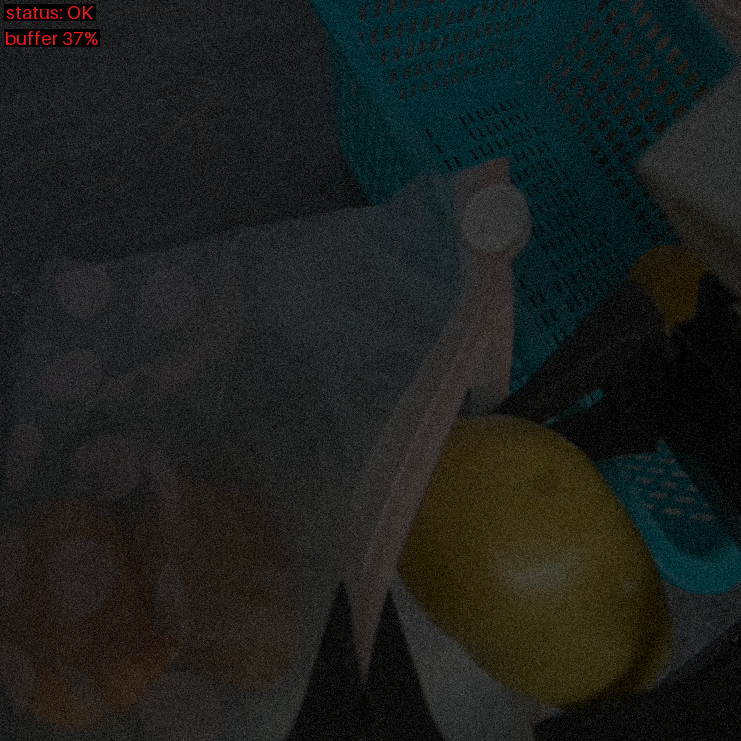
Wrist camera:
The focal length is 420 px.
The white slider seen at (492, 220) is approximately 1.7 centimetres in width.
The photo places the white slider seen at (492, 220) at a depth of 10.1 centimetres.
